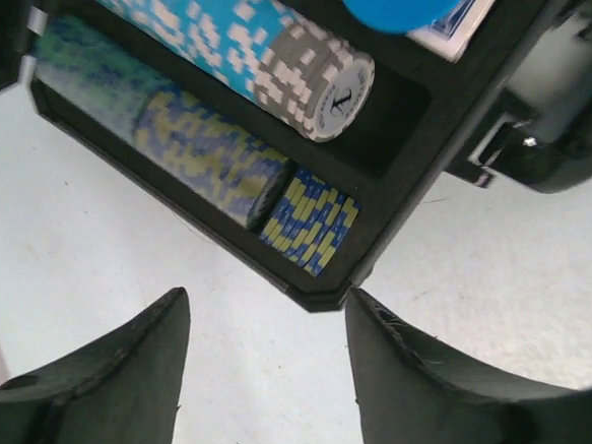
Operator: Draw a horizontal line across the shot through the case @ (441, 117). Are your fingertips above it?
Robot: no
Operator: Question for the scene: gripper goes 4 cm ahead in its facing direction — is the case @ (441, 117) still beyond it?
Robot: yes
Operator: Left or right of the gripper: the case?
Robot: right
